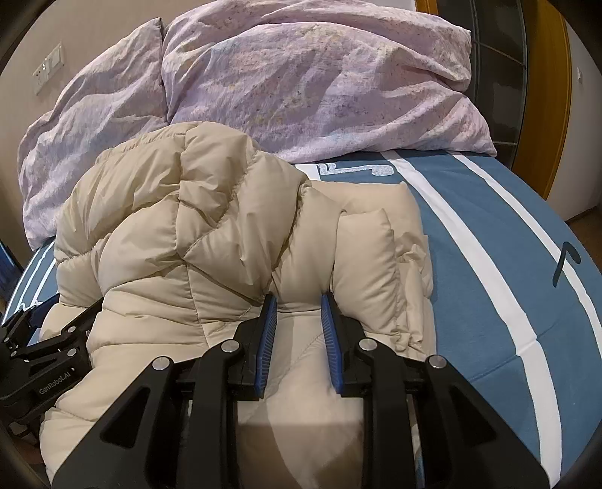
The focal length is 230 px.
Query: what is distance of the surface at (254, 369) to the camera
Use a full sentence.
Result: Relative to the camera, the surface at (254, 369) sits at a depth of 2.6 in.
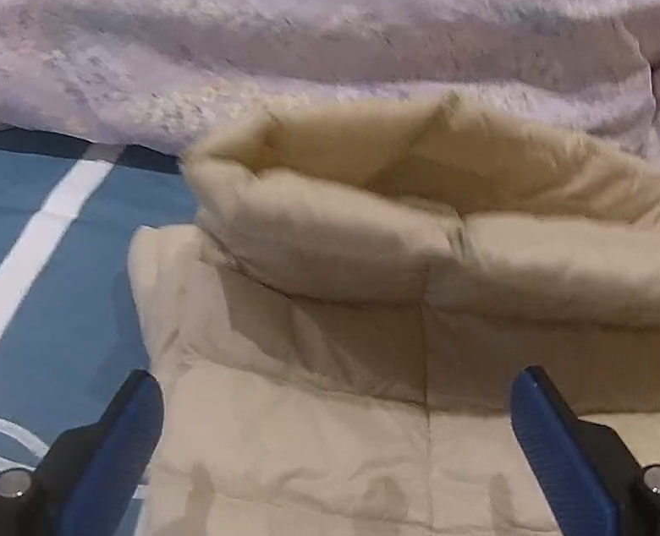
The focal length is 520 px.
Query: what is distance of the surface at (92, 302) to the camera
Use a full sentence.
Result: Relative to the camera, the surface at (92, 302) sits at a depth of 10.3 in.
